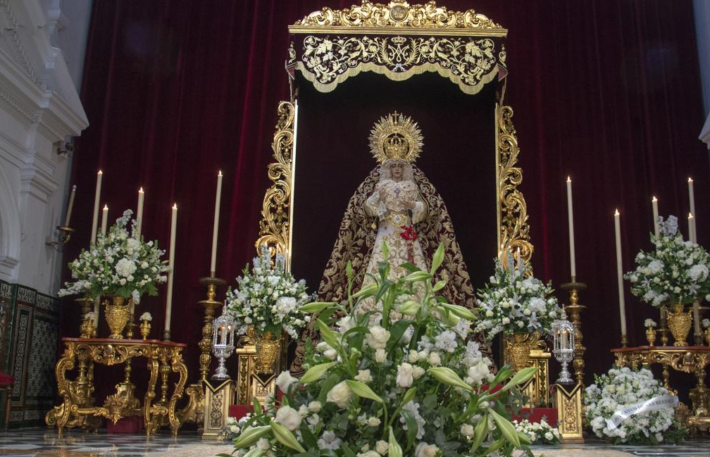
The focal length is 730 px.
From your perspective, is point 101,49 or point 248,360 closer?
point 248,360

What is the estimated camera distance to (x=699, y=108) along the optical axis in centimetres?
854

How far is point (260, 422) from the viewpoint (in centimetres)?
235

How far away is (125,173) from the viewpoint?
828 centimetres

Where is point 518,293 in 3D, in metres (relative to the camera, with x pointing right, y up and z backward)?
(1.47, -0.58, -6.52)

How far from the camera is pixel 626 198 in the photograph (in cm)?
810

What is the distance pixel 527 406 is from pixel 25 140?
5.60 meters

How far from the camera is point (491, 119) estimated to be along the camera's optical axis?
8159 mm

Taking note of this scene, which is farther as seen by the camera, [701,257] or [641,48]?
[641,48]

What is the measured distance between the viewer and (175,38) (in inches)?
344

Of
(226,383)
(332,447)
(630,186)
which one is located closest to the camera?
(332,447)

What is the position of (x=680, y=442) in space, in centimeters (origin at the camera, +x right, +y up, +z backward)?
(274, -181, -601)

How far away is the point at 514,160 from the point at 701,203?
2.25m

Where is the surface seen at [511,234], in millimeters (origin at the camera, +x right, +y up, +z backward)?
(1675, -68, -7787)

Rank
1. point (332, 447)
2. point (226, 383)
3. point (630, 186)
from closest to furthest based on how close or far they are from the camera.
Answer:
point (332, 447) → point (226, 383) → point (630, 186)

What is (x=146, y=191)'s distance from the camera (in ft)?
26.8

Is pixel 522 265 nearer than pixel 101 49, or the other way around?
pixel 522 265

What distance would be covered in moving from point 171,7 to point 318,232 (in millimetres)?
3312

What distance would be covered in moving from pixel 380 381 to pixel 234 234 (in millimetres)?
5892

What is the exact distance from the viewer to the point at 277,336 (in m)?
6.66

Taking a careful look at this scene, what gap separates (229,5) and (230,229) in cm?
281

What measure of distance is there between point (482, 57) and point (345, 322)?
5.61m

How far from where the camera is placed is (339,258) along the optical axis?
732 cm
